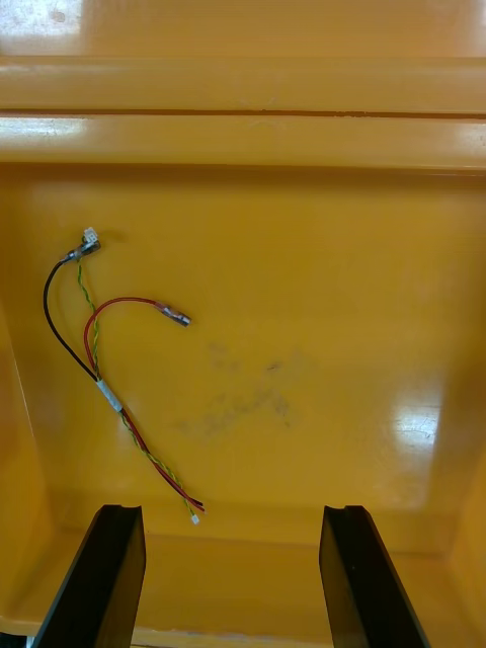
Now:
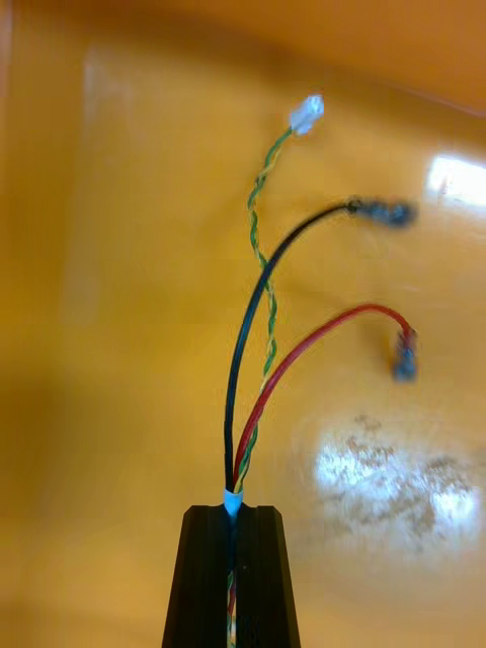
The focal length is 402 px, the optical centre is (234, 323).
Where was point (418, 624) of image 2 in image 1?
[311, 474]
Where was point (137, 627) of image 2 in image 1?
[141, 499]
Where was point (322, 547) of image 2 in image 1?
[226, 431]
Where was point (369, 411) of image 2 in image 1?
[216, 343]
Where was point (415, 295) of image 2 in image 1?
[212, 273]
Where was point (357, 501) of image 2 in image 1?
[234, 398]
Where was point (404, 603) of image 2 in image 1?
[295, 462]
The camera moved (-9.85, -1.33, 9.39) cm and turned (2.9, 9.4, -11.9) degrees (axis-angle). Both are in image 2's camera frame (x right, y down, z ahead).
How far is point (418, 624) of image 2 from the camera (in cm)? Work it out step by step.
In image 1: (311, 474)
Lens distortion: small
Corrected for the turn = (311, 474) rotated by (-2.9, -9.4, 11.9) degrees = (210, 502)
Shift in x = 210 - 418 = -208 px
Pixels from centre = 210 - 234 = -24 px
Depth = (focal length * move right - pixels from centre * move ahead) / shift = (402 * (-9.85) - (-24) * 9.39) / (-208) = (-3959.7 - (-225.36)) / (-208) = -3734.34 / (-208) = 18.0 cm
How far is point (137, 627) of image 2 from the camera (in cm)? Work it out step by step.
In image 1: (141, 499)
Lens distortion: small
Corrected for the turn = (141, 499) rotated by (-2.9, -9.4, 11.9) degrees = (25, 503)
Shift in y = 503 - 627 = -124 px
Pixels from centre = 503 - 323 = 180 px
Depth = (focal length * move down - pixels from centre * move ahead) / shift = (402 * (-1.33) - 180 * 9.39) / (-124) = (-534.66 - 1690.2) / (-124) = -2224.86 / (-124) = 17.9 cm
